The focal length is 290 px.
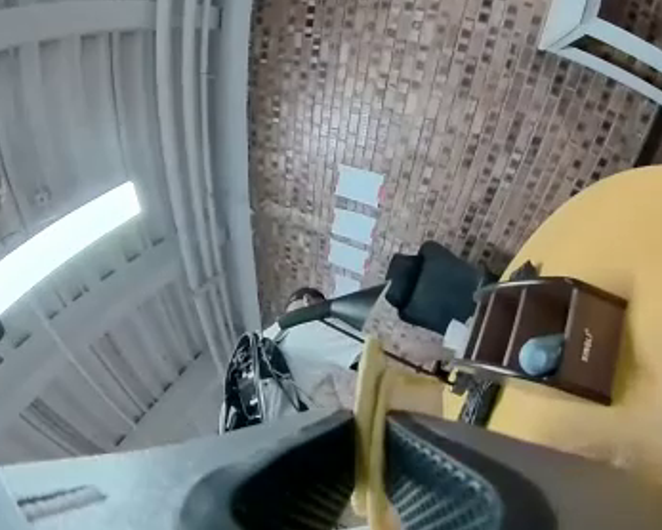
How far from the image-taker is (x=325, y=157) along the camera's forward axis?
176.4 centimetres

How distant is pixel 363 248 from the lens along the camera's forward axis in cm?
198.9

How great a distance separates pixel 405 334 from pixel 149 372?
2497 millimetres

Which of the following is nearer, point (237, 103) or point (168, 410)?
point (237, 103)

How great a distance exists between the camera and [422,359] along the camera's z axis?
2.293 m

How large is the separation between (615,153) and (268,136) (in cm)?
205.7

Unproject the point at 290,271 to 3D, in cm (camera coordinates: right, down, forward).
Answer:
(-34.3, 5.6, 246.3)

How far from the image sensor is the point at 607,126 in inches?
36.17

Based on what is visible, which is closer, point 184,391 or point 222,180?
point 222,180

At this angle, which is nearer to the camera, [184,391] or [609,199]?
[609,199]

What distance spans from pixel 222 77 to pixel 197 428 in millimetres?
4054

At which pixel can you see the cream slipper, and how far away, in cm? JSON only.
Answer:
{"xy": [371, 431], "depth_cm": 9.7}

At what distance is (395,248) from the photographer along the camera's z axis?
1.865 m

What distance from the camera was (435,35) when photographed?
1.123 m

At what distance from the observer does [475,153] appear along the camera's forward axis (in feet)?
4.359

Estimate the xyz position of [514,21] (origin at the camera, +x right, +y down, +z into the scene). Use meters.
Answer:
(0.792, -1.136, 0.918)

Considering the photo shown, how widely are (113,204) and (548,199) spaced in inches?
87.69

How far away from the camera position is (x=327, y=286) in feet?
7.733
